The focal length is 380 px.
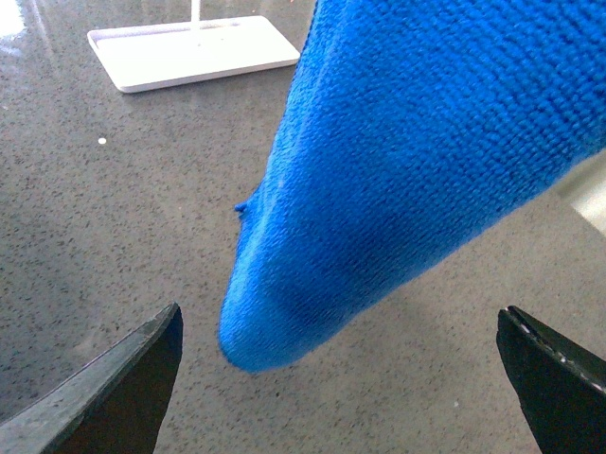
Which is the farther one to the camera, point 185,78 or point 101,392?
point 185,78

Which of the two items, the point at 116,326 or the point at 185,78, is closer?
the point at 116,326

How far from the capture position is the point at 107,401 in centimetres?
6.7

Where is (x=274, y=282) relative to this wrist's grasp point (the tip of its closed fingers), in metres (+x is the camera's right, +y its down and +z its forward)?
(-0.017, -0.007, 0.014)

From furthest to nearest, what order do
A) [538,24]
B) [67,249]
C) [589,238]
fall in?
1. [589,238]
2. [67,249]
3. [538,24]

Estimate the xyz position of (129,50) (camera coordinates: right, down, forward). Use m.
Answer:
(-0.209, -0.218, 0.449)

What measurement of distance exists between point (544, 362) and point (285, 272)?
2.63 inches

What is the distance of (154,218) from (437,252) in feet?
0.945

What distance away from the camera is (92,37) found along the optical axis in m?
0.441

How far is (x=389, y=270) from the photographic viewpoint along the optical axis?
0.097 m

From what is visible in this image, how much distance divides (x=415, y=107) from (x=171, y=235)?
283mm

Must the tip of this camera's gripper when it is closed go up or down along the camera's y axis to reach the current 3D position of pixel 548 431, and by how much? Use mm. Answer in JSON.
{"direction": "down", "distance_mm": 21}

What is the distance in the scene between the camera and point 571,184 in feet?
1.747

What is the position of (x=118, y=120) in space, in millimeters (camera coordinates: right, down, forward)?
(-189, -114, 384)

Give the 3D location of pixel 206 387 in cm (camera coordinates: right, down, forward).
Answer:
(-6.8, 10.9, 26.3)

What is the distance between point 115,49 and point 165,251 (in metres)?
0.287

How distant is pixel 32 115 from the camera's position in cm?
35.9

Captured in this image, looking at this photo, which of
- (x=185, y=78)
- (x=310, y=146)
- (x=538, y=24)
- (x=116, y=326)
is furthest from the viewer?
(x=185, y=78)

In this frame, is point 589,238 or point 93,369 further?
point 589,238

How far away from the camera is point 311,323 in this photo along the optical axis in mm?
118

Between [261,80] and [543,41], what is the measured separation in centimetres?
46.3

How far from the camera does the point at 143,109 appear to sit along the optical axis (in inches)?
15.81

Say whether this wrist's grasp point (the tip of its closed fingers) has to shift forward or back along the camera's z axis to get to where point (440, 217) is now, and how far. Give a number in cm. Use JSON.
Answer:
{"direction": "back", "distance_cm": 1.7}

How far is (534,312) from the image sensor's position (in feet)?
1.241

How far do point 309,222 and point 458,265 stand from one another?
331 mm

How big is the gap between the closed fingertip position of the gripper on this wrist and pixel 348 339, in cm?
22.2

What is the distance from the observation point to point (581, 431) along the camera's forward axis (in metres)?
0.073
